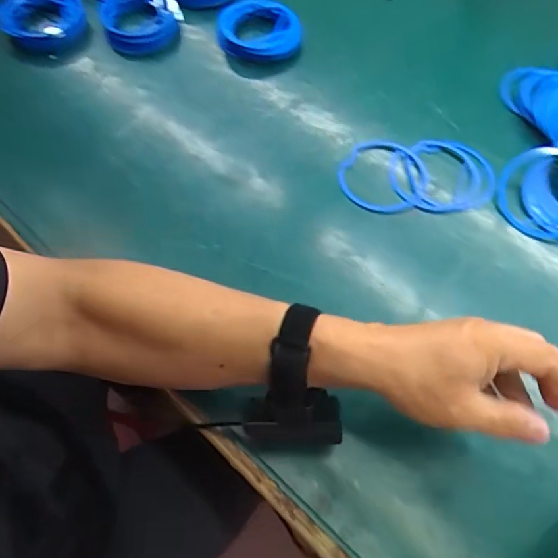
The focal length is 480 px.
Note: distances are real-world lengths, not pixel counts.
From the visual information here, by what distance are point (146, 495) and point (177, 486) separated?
0.040m

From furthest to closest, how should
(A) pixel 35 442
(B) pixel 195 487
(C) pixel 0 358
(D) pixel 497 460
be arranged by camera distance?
(B) pixel 195 487
(A) pixel 35 442
(D) pixel 497 460
(C) pixel 0 358

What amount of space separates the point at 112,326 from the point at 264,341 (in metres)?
0.106

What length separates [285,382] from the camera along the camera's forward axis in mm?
325

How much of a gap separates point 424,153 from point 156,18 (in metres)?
0.395

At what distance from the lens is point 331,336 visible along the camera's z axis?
1.018 feet

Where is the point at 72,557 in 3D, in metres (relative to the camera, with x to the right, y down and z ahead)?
(-0.195, 0.262, 0.457)

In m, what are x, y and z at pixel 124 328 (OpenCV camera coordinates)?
(-0.106, 0.034, 0.331)

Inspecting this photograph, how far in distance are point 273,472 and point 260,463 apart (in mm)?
12

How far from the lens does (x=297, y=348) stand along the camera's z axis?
310mm

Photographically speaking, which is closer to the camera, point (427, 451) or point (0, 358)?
point (0, 358)

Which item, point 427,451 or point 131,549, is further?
point 131,549

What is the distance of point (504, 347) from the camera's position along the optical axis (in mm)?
295

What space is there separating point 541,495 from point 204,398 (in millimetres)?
284

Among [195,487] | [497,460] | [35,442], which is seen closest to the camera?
[497,460]

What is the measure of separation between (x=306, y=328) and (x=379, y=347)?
49 millimetres

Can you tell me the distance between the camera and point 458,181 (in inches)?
19.85

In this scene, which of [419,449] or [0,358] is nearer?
[0,358]

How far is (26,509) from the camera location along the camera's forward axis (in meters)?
0.417

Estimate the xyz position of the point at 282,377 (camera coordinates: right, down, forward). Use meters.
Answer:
(0.002, 0.067, 0.324)

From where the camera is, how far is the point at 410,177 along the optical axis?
51.3 centimetres

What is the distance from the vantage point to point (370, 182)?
517 mm

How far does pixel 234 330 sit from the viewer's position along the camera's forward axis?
320 millimetres
